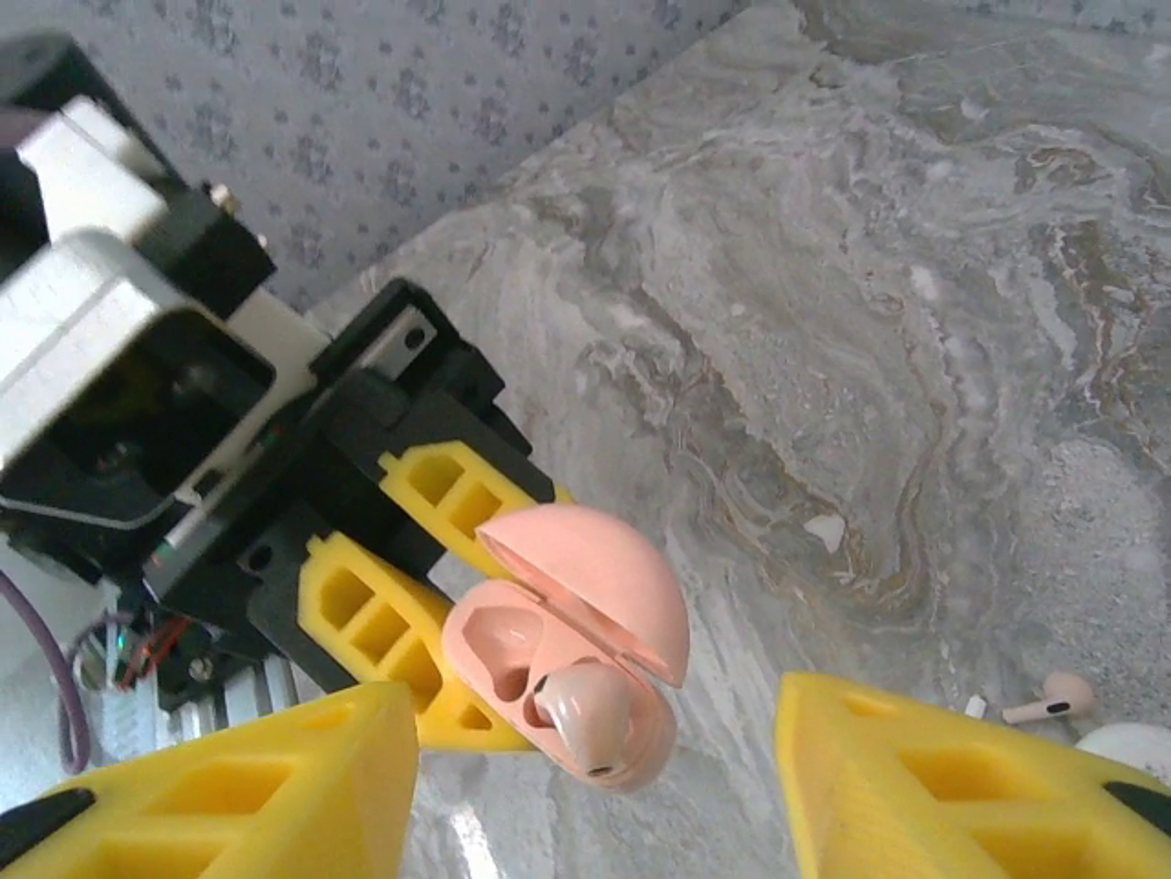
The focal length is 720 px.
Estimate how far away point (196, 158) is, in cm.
63.7
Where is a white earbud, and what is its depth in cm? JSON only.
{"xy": [588, 696], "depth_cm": 11.3}
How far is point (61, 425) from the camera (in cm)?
11.1
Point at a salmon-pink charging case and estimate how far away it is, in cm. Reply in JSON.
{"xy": [595, 596], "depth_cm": 11.6}
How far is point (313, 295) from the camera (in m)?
0.757
